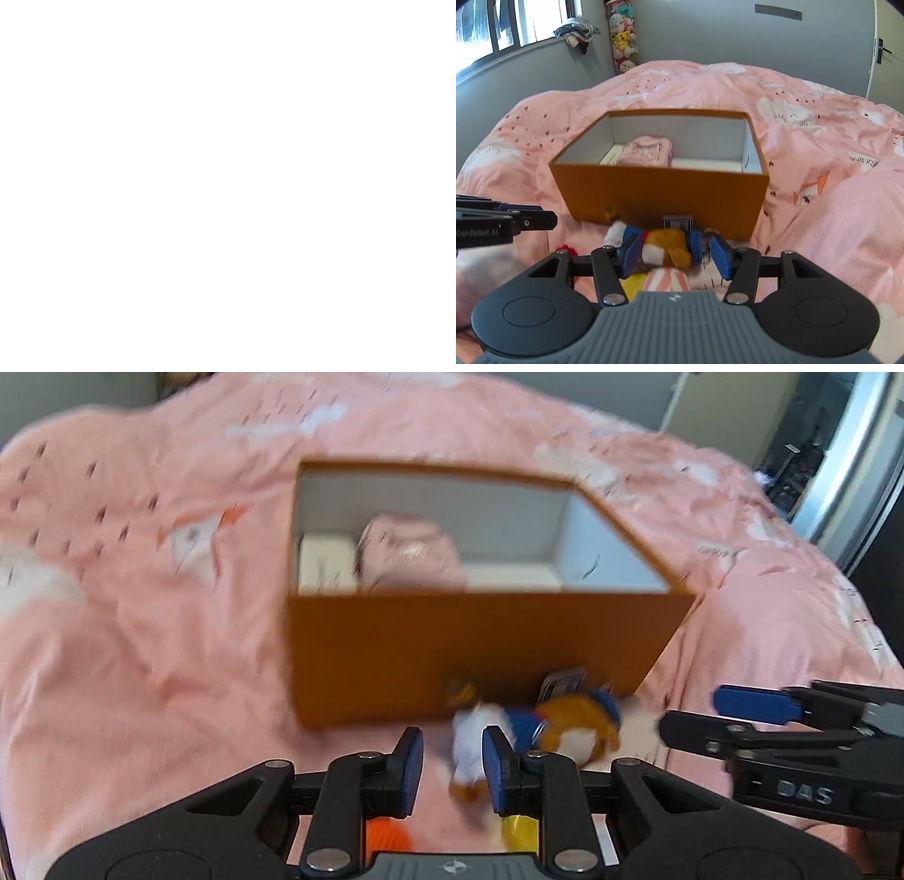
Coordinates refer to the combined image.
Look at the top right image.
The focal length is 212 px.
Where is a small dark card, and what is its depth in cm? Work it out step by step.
Pixel: (677, 222)
Edge pixels: (662, 224), (693, 225)
Span in pixels = √((693 - 662)² + (225 - 224)²) = 31 px
Actual span ≈ 4.0 cm
Depth = focal length × actual span / span in pixels = 212 × 4.0 / 31 = 27.4 cm
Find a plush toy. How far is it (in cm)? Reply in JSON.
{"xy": [666, 248], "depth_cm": 23.4}
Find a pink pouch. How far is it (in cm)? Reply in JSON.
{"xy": [648, 153], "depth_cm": 38.8}
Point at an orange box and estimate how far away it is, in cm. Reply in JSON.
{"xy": [663, 193], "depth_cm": 25.8}
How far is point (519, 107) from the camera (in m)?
0.485
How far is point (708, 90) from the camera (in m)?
0.542
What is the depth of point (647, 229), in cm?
30.7
